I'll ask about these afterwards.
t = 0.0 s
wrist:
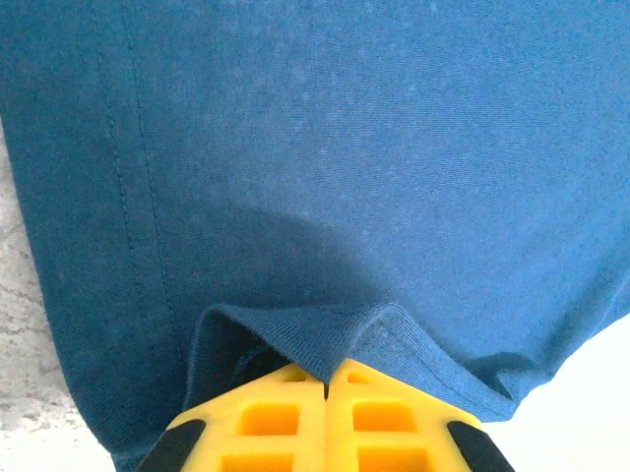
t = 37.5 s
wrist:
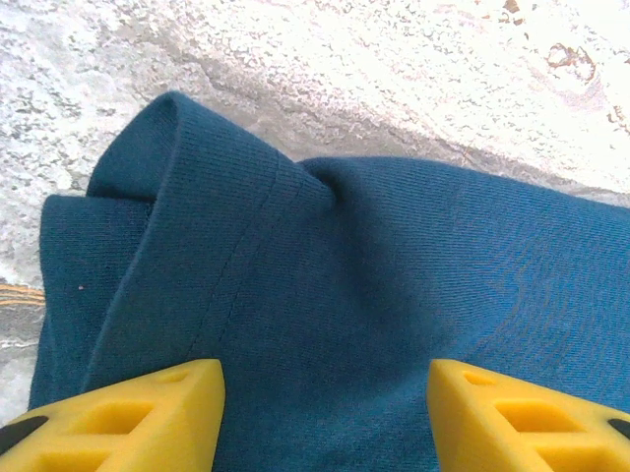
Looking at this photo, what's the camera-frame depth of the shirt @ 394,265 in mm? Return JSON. {"answer_mm": 97}
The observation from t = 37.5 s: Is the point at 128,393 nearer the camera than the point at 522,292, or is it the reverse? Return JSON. {"answer": "point at 128,393"}
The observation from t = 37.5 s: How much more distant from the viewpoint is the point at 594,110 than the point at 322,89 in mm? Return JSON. {"answer_mm": 29}
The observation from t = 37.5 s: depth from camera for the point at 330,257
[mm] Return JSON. {"answer_mm": 96}
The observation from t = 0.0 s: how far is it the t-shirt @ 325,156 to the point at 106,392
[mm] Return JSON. {"answer_mm": 93}
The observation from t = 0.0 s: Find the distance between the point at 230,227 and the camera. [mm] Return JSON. {"answer_mm": 118}
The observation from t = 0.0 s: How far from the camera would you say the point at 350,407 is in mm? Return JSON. {"answer_mm": 69}
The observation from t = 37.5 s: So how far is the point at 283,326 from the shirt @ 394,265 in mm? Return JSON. {"answer_mm": 31}
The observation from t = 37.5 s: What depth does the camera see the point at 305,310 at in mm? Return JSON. {"answer_mm": 95}
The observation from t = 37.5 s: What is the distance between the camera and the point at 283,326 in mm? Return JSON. {"answer_mm": 94}
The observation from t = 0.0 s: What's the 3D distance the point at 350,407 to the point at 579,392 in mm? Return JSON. {"answer_mm": 282}
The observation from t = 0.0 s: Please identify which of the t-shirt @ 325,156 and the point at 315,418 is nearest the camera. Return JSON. {"answer": "point at 315,418"}
